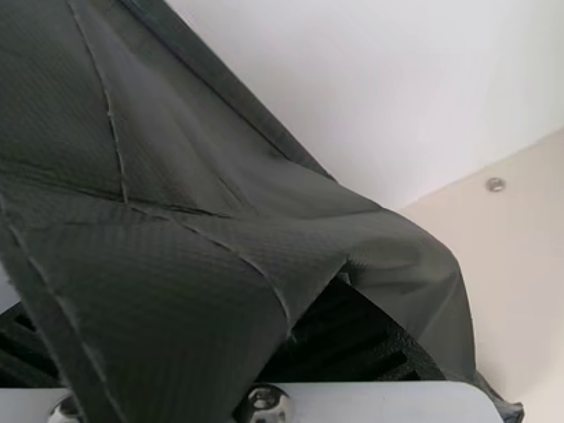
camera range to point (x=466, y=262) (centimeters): 47.6
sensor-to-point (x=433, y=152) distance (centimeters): 45.8
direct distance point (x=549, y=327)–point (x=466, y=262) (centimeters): 8.0
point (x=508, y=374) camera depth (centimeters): 42.5
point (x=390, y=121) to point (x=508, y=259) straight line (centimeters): 16.3
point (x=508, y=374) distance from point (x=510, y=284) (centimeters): 7.3
